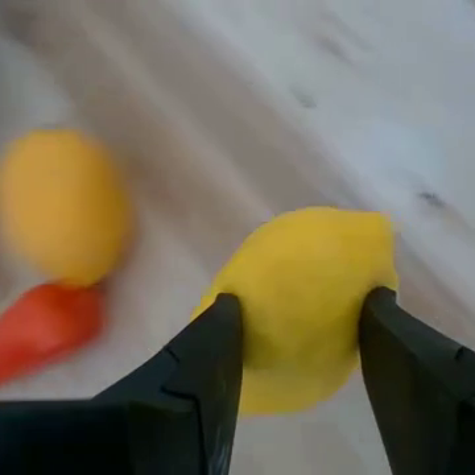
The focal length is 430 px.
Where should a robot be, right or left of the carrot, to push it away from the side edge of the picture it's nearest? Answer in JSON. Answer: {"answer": "left"}
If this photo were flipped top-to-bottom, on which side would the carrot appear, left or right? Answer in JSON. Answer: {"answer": "left"}
